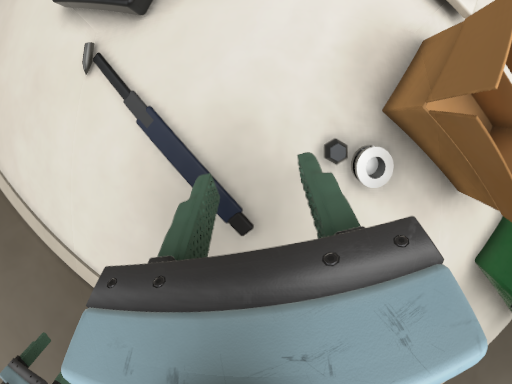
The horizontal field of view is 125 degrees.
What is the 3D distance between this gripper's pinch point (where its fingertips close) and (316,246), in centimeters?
9.5

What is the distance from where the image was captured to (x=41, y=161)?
30.2 cm

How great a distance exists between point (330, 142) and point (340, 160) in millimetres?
23

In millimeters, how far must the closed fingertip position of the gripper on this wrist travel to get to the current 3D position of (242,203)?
141

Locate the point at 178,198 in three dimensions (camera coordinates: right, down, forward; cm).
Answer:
(-10.1, 0.8, 29.6)

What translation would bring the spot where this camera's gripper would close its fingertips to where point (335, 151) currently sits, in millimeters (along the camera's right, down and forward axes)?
(86, -34, 91)

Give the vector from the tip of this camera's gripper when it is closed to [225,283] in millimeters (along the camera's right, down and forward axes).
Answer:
(-9, 34, -93)

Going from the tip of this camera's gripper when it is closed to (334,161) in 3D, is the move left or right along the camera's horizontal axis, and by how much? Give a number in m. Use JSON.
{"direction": "right", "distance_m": 0.086}

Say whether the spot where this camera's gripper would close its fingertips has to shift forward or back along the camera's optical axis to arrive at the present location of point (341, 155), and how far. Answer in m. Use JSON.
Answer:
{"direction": "forward", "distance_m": 0.092}

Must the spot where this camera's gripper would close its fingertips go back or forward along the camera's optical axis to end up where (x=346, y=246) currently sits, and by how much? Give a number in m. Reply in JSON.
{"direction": "back", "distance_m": 0.093}

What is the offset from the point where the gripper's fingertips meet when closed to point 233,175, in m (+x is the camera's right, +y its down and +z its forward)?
(-0.027, -0.010, 0.129)

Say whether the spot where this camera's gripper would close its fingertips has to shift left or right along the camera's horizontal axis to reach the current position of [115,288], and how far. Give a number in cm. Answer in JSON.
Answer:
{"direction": "left", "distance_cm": 4.7}

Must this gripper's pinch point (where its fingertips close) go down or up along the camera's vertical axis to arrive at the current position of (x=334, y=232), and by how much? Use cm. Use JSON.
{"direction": "down", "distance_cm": 2.5}

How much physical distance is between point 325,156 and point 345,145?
1.02 inches

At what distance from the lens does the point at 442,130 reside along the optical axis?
0.533ft

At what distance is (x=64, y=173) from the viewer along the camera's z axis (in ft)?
0.99

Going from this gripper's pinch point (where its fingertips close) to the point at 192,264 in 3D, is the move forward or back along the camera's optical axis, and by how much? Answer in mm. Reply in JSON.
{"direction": "back", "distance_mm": 85}

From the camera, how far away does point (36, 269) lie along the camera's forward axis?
3.715 feet

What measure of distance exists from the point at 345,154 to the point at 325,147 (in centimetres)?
2.4

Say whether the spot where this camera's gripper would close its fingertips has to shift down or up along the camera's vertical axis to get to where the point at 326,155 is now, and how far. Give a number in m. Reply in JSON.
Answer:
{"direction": "up", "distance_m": 0.030}
